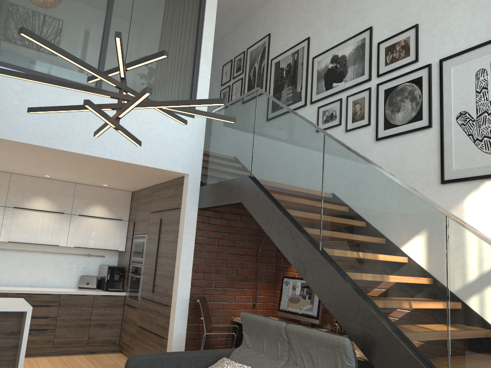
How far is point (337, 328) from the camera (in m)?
4.29
